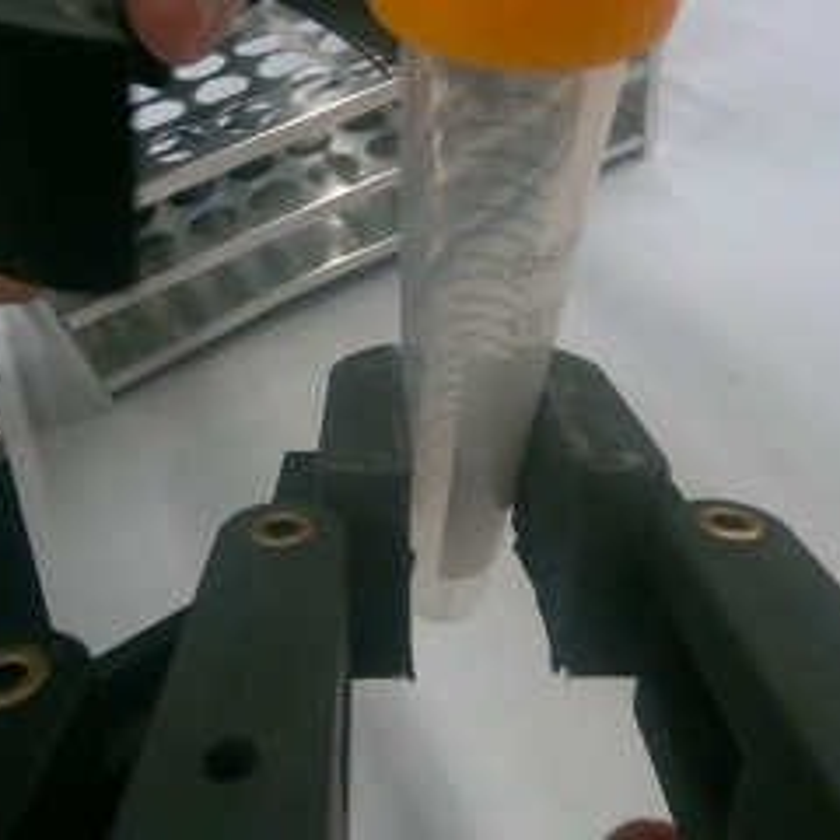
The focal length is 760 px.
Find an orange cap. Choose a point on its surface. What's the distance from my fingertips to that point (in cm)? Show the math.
Where the fingertips would meet: at (464, 464), depth: about 11.2 cm
Orange cap: at (512, 43), depth: about 5.4 cm
Forward = object depth - fingertip depth = 5.4 - 11.2 = -5.8 cm
Right of the fingertips: about -0.1 cm
Down from the fingertips: about -3.3 cm
Straight-line distance = sqrt(forward^2 + right^2 + down^2) = sqrt((-5.8)^2 + (-0.1)^2 + (-3.3)^2) = 6.7 cm
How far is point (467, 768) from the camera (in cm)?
17.4
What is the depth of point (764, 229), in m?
0.275
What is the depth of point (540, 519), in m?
0.088
